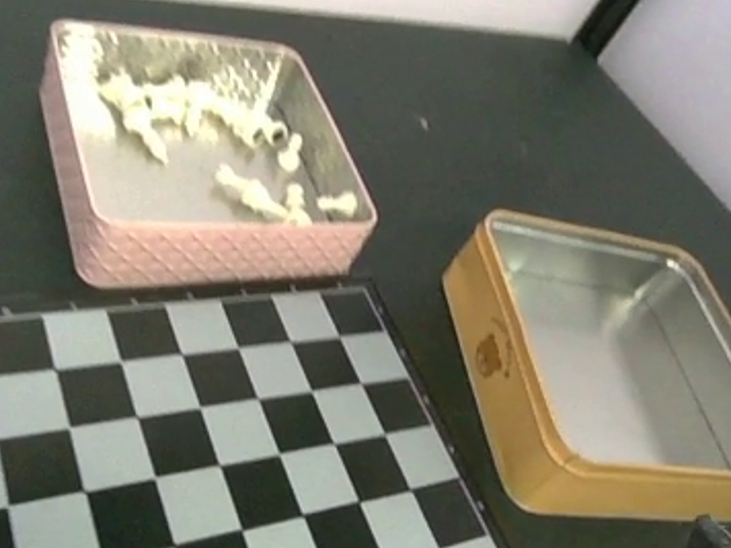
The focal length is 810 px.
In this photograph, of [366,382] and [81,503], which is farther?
[366,382]

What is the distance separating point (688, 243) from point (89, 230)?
0.530m

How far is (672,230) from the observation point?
2.382 feet

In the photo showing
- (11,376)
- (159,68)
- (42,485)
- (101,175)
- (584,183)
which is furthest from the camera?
(584,183)

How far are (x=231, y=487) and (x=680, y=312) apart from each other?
1.223 feet

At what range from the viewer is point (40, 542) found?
0.313 m

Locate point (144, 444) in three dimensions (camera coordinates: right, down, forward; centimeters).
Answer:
(-10.1, 7.8, 36.0)

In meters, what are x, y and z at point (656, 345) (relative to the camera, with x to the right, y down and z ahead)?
(0.209, 0.052, 0.596)

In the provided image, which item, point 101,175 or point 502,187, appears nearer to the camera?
point 101,175

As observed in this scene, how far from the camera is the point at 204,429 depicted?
37.8 cm

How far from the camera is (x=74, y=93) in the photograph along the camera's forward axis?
51.5 cm

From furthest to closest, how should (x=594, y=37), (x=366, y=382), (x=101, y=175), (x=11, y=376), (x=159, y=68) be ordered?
(x=594, y=37), (x=159, y=68), (x=101, y=175), (x=366, y=382), (x=11, y=376)

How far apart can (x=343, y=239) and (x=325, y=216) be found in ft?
0.187

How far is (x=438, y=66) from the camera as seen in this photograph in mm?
754

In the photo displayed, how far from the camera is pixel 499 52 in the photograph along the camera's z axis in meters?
0.827

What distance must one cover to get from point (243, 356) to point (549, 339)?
0.231 meters

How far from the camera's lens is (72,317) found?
389 millimetres

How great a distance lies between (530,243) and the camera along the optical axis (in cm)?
55.2

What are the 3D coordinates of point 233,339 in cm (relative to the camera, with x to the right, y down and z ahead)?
(-7.0, 3.5, 42.1)

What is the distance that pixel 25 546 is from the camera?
0.309 m

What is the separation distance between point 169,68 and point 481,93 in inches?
12.52

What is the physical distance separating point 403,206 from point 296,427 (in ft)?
0.761

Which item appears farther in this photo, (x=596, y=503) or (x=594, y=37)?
(x=594, y=37)
